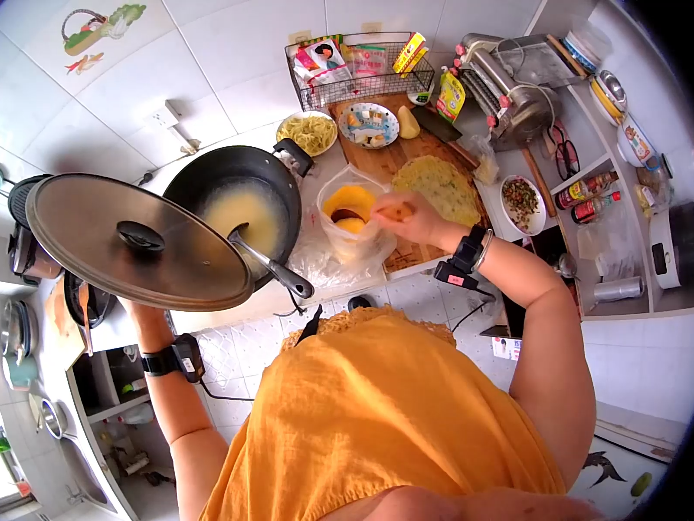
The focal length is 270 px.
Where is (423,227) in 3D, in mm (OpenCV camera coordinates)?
(113, -48, 379)

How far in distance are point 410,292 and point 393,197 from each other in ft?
3.589

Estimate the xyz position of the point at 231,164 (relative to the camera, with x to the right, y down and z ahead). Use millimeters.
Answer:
(-267, -231, 561)

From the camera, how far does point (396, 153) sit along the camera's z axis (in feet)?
2.426

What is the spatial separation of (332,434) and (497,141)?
87.8cm

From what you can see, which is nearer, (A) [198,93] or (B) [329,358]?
(B) [329,358]

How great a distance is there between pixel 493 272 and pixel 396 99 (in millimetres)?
714

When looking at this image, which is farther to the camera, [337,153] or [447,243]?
[337,153]

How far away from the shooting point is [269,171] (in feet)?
1.841

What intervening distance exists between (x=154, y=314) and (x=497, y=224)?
88.8 centimetres

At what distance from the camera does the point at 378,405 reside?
21.9 cm

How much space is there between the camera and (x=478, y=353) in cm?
131.2

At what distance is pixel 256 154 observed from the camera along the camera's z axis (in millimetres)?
542

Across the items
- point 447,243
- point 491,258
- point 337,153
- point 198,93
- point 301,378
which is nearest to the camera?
point 301,378

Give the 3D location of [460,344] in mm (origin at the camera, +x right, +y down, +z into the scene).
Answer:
(664, 470, 1373)

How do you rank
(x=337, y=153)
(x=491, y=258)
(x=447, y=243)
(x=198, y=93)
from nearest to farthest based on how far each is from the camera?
(x=491, y=258)
(x=447, y=243)
(x=198, y=93)
(x=337, y=153)

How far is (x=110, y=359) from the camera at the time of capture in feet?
3.087

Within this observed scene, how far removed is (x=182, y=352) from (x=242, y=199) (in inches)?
16.60

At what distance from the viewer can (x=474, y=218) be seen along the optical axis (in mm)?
693

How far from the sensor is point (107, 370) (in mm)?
922

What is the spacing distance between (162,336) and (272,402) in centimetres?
18.9

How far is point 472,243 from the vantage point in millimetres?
357
